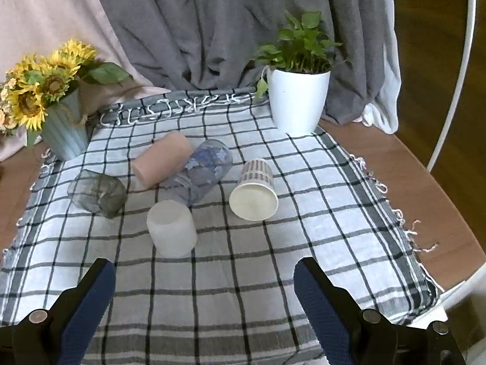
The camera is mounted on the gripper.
Using the usual image convention with the origin at the top-left corner, which has a smaller row index: the potted plant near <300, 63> or the frosted white cup near <170, 220>? the potted plant
After rotating this photo by 360 degrees, is the frosted white cup near <170, 220> to the right or left of the paper cup near <252, 199>? left
